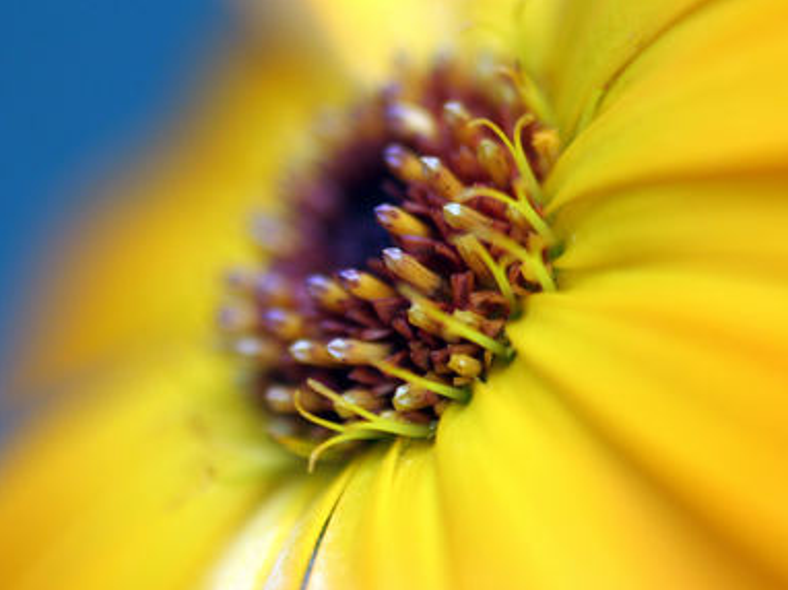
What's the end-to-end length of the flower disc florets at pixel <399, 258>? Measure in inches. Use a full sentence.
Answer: Taking its longest dimension, the flower disc florets at pixel <399, 258> measures about 0.5 inches.
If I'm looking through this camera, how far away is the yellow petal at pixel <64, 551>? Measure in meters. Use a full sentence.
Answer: The camera is separated from the yellow petal at pixel <64, 551> by 0.058 meters.
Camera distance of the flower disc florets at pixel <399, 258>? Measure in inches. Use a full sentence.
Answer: The estimated depth of the flower disc florets at pixel <399, 258> from the camera is 2.0 inches.
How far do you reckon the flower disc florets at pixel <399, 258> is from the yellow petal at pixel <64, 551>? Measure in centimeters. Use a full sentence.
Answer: The segment joining the flower disc florets at pixel <399, 258> and the yellow petal at pixel <64, 551> has a length of 1.5 centimeters.
